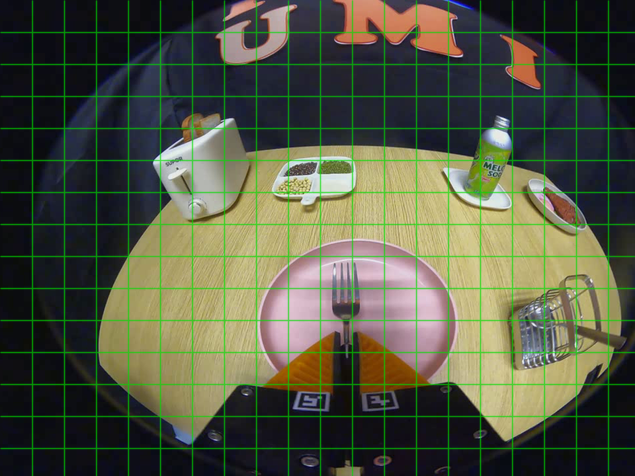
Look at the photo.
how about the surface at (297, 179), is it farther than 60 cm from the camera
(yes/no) No
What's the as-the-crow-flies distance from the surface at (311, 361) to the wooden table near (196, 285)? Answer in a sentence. The vector from the surface at (311, 361) to the wooden table near (196, 285) has a length of 24.3 cm.
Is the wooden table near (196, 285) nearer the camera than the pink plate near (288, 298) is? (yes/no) No
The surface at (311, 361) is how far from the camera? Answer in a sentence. The camera sees the surface at (311, 361) at a depth of 9.9 cm.
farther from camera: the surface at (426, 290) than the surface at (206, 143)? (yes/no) No
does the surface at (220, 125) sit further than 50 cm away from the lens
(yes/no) No
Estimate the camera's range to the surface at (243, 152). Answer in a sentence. The surface at (243, 152) lies at roughly 44.9 cm from the camera.
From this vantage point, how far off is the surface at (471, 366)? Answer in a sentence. Along the camera's viewing axis, the surface at (471, 366) is 14.3 cm out.
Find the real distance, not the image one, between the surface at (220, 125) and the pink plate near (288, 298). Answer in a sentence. As the crow flies, the surface at (220, 125) to the pink plate near (288, 298) is 38.1 cm.
